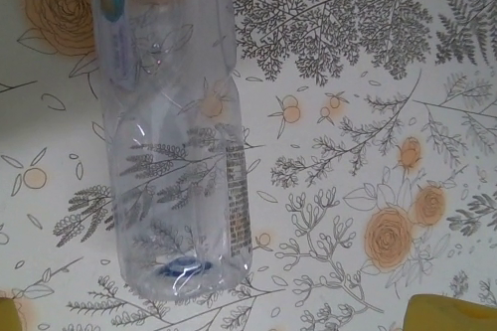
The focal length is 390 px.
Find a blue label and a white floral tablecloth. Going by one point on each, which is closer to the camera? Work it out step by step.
Blue label: at (117, 28), depth ~ 17.4 cm
White floral tablecloth: at (360, 261), depth ~ 23.4 cm
Compare the depths: 17.4 < 23.4
Closer to the camera: blue label
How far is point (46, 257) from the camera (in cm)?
16.9
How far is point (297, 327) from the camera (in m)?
0.218
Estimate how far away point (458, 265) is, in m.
0.267
